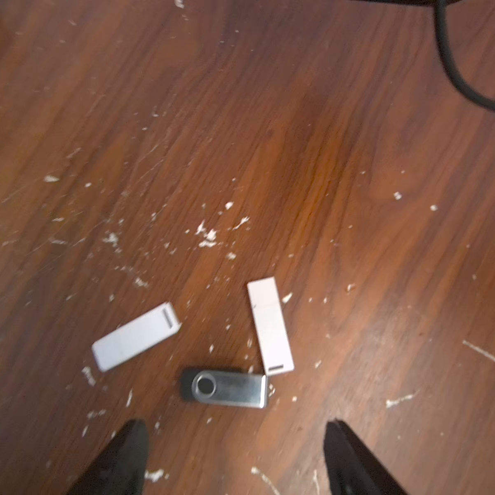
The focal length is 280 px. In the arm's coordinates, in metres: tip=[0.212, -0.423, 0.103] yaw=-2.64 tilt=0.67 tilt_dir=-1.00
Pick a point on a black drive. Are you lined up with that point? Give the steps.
Black drive: pixel (227, 388)
Where the gripper would land if it went straight down: (244, 376)
Error right in the image ~ -0.011 m
Error up in the image ~ -0.007 m
Image right, in the arm's axes = (cos(yaw), sin(yaw)) = (cos(-2.64), sin(-2.64)) = (-0.877, -0.481)
Image up, in the arm's axes = (-sin(yaw), cos(yaw)) = (0.481, -0.877)
Move = error right * image right + error up * image up = -0.011 * (-0.877, -0.481) + (-0.007) * (0.481, -0.877) = (0.006, 0.011) m
Goal = tip + move = (0.212, -0.423) + (0.006, 0.011) = (0.218, -0.412) m
Length of the move = sqrt(0.006**2 + 0.011**2) = 0.013 m
Lined up (within 0.02 m)? 0.013 < 0.02, so yes
